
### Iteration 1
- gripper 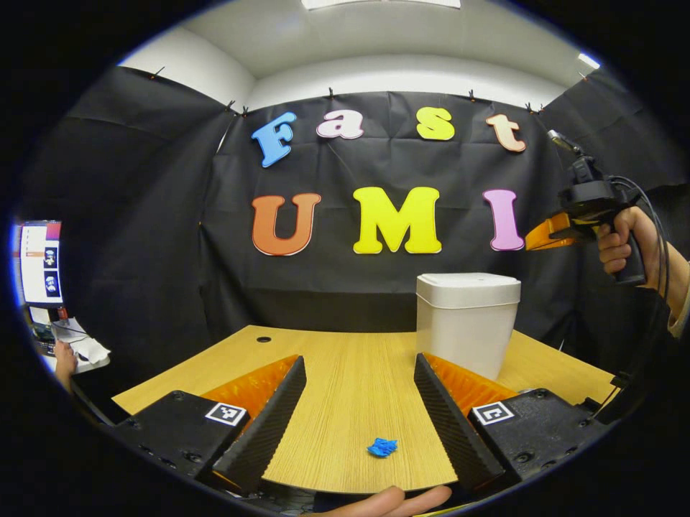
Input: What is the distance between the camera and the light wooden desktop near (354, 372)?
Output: 48.5 centimeters
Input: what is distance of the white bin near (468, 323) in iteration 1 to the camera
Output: 32.6 centimeters

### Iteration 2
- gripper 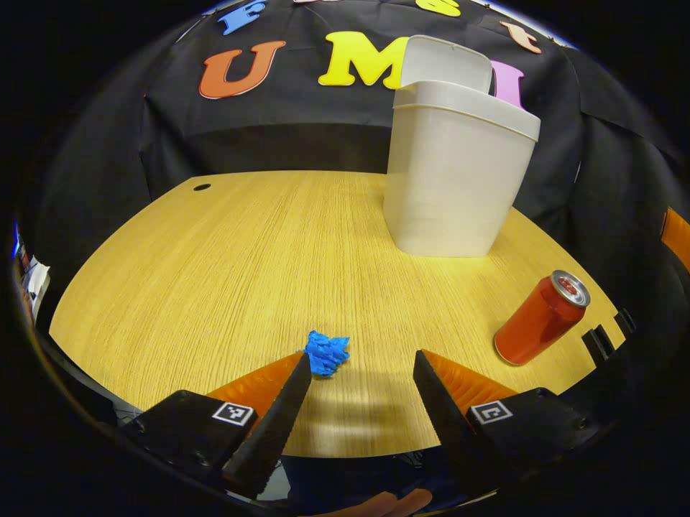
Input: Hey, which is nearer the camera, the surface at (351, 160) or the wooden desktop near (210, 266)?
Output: the wooden desktop near (210, 266)
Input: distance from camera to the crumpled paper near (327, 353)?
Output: 16.9 centimeters
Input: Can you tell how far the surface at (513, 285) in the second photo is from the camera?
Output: 26.5 centimeters
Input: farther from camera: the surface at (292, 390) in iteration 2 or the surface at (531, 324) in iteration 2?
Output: the surface at (531, 324) in iteration 2

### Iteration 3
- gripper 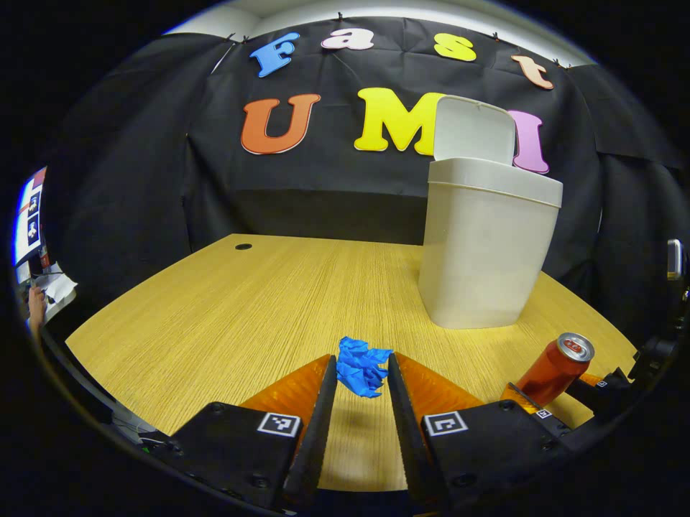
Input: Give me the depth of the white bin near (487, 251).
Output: 24.8 centimeters
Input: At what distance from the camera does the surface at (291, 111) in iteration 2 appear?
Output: 54.1 centimeters

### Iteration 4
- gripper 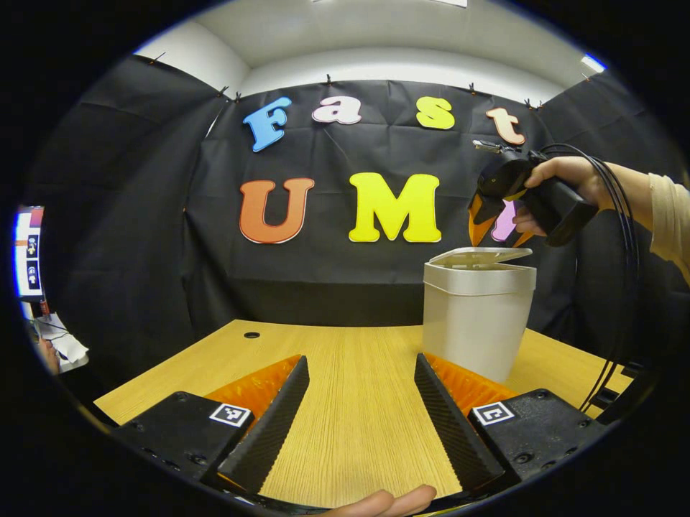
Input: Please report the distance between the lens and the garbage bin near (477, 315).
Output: 30.3 centimeters
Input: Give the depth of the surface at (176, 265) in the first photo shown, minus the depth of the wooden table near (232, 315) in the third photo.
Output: 43.8 centimeters
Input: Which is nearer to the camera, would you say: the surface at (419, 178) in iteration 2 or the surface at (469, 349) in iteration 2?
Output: the surface at (469, 349) in iteration 2
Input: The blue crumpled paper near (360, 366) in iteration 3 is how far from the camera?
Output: 13.2 centimeters
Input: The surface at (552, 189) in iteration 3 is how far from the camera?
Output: 19.3 centimeters
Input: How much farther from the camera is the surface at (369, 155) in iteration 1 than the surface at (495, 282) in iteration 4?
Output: 57.9 centimeters
